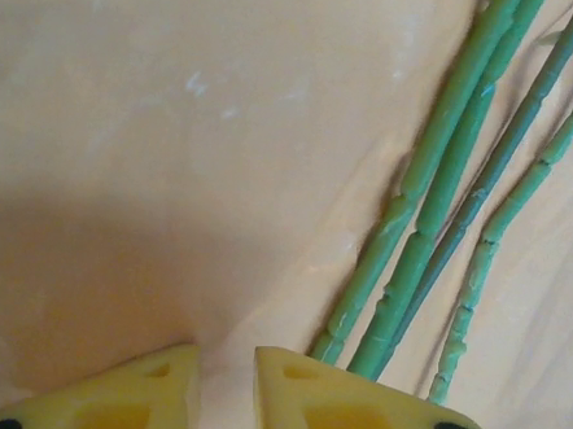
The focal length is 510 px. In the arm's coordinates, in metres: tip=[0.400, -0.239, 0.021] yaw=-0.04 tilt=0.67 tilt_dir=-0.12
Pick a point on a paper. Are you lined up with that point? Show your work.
Paper: at (123, 99)
Spot straight below the gripper: (211, 354)
Gap right in the image ≈ -0.013 m
Gap up in the image ≈ 0.054 m
Image right, in the arm's axes = (cos(yaw), sin(yaw)) = (cos(-0.04), sin(-0.04)) = (0.999, -0.040)
Image up, in the arm's axes = (-sin(yaw), cos(yaw)) = (0.040, 0.999)
Move = gap right · image right + gap up · image up = -0.013 · (0.999, -0.040) + 0.054 · (0.040, 0.999) = (-0.011, 0.054) m
New position = tip + move = (0.400, -0.239) + (-0.011, 0.054) = (0.389, -0.185) m
Length of the move = √((-0.011)² + 0.054²) = 0.055 m
Lined up (within 0.02 m)? 0.055 ≥ 0.02, so no
